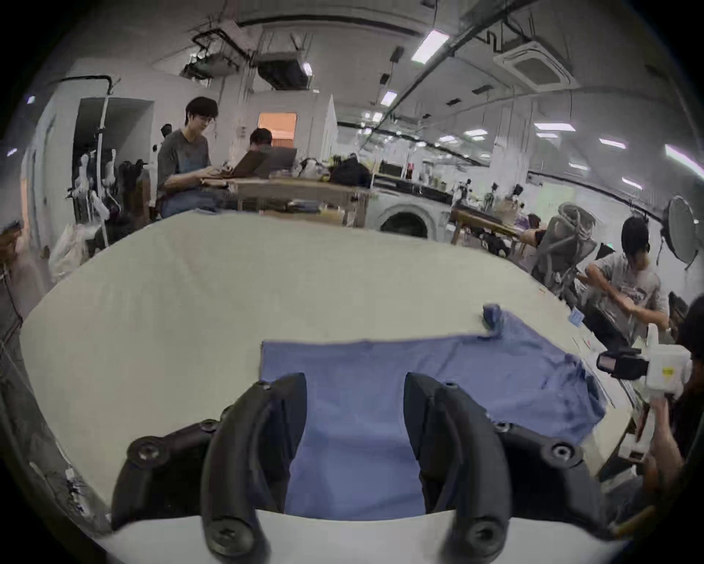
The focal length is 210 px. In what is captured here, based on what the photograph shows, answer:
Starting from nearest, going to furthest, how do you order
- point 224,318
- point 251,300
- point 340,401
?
point 340,401 < point 224,318 < point 251,300

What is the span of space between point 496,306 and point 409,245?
53.0 centimetres

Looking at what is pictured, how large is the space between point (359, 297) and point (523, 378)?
0.389m

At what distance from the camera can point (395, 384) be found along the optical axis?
26.6cm

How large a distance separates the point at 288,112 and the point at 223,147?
6.514 ft

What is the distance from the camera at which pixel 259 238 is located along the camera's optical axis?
2.181ft

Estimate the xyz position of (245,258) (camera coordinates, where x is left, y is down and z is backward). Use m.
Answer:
(0.289, -0.064, -0.513)

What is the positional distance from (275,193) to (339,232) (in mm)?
588

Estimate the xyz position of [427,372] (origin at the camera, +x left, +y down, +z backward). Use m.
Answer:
(-0.116, 0.138, -0.291)

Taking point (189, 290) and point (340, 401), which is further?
point (189, 290)

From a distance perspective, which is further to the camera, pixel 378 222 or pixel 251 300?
pixel 378 222

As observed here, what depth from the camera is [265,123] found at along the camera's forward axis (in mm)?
4406

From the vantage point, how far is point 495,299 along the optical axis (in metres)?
0.571

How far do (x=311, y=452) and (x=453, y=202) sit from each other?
1509 millimetres

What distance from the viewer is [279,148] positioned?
1.210 m

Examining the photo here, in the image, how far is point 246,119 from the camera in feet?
13.663

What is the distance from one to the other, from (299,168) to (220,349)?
1220 mm

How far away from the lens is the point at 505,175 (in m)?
4.571

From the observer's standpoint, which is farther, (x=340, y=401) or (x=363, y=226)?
(x=363, y=226)

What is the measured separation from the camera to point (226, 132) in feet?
12.514

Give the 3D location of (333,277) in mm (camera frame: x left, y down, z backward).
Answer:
(46, -14, -515)

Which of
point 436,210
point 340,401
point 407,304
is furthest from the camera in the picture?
point 436,210

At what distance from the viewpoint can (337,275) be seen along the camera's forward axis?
52.7 centimetres
